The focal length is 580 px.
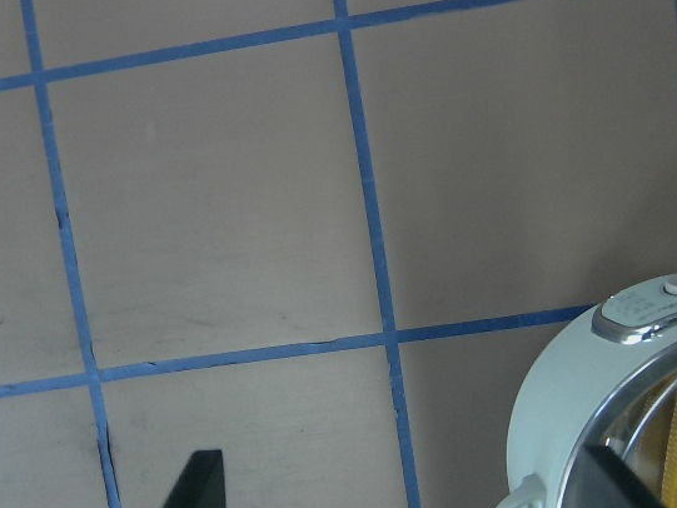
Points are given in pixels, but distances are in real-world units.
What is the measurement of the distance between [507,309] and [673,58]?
0.709 feet

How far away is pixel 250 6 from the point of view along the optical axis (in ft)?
1.418

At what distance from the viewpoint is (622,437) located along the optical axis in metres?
0.321

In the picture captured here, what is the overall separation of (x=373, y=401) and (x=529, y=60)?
0.279m

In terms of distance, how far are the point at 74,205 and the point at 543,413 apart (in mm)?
373

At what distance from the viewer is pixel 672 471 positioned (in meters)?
0.358

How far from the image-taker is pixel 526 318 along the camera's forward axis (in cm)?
43.0

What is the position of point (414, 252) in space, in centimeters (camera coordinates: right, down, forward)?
(5.8, -0.1, 43.4)

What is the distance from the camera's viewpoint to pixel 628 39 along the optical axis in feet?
1.341

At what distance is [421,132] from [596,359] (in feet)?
0.656

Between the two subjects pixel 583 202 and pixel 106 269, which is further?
pixel 106 269

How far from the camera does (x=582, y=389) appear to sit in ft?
1.071

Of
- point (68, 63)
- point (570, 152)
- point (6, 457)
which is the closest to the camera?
point (570, 152)

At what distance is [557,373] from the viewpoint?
362 millimetres

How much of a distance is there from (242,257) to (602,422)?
272 mm

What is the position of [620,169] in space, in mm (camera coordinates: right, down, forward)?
(205, -62, 416)

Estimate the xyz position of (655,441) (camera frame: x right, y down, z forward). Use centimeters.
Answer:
(21.2, 12.5, 38.2)

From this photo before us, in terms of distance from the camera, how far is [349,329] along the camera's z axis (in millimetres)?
443

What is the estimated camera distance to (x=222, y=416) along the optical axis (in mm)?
458

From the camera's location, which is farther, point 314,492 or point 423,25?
point 314,492

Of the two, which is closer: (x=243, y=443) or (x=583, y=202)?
(x=583, y=202)

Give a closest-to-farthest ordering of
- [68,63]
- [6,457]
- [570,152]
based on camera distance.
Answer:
[570,152] → [68,63] → [6,457]

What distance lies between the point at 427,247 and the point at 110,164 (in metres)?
0.251
